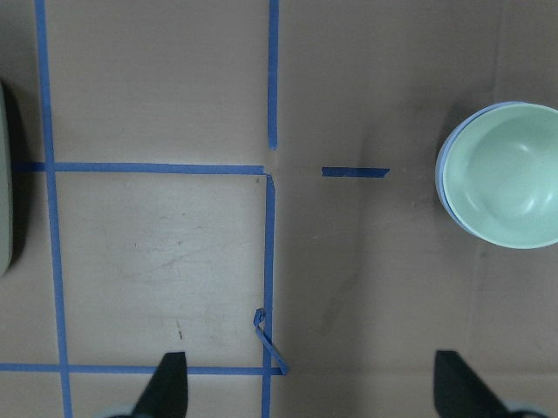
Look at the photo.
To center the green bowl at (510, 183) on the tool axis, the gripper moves 9 in right and 2 in up.
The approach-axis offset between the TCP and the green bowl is 11 in.
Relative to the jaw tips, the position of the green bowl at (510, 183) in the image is higher.
